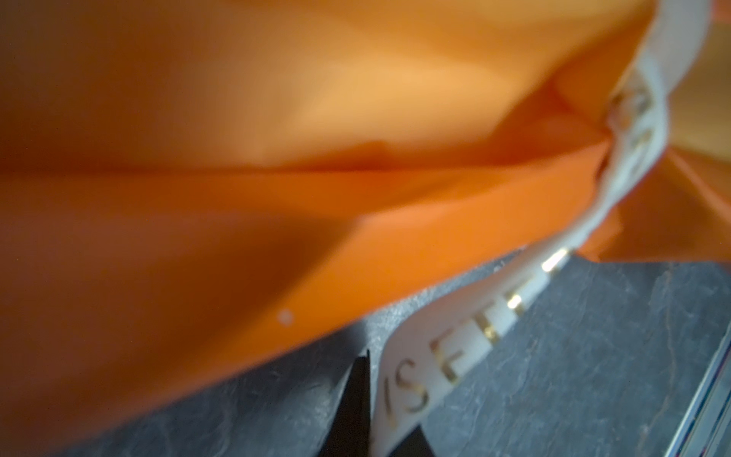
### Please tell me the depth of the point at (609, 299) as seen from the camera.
153 millimeters.

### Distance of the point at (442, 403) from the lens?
122 millimeters.

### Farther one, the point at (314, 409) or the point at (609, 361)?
The point at (609, 361).

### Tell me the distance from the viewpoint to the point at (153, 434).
88 millimeters.

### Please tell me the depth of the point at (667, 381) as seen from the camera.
174 millimeters.

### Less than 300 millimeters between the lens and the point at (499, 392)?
Yes.

